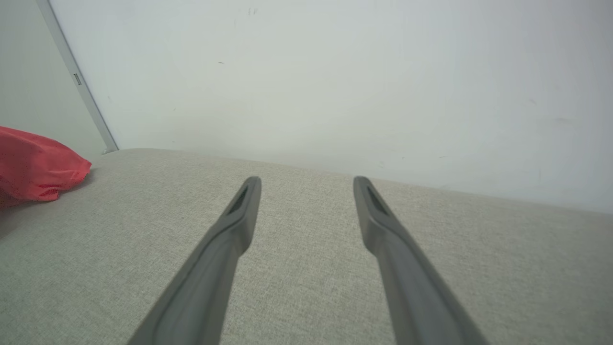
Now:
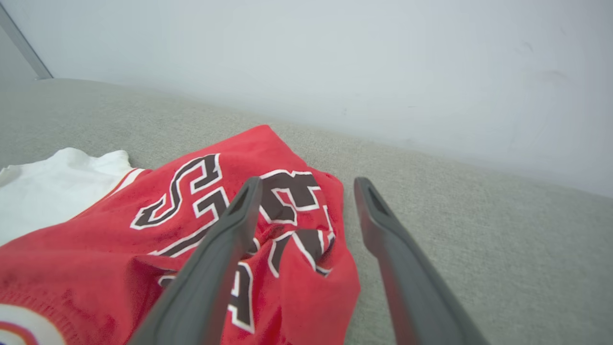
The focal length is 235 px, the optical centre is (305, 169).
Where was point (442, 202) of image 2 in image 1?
[502, 226]
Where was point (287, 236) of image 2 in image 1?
hidden
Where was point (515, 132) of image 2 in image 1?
[551, 171]
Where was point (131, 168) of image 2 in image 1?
hidden
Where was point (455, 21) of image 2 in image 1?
[477, 87]
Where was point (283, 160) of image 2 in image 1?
hidden
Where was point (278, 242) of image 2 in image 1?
hidden
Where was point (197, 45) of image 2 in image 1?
[264, 120]
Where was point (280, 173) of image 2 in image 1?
hidden
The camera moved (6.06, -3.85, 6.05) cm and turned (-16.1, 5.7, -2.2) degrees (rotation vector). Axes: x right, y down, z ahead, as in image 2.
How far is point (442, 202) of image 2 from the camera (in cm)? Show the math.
Match in image 1: (502, 226)
Lens distortion: small
Corrected for the turn = (502, 226) rotated by (16.1, -5.7, 2.2) degrees = (459, 164)
Parallax in y = 164 - 202 = -38 px
Pixels from centre = 164 - 169 = -5 px
Depth = (focal length * move down - pixels from centre * move ahead) / parallax = (235 * (-3.85) - (-5) * 6.05) / (-38) = (-904.75 - (-30.25)) / (-38) = -874.5 / (-38) = 23.0 cm
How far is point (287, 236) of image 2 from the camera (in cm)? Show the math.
Match in image 1: hidden, so can't triangulate
Estimated depth ≈ 14.3 cm
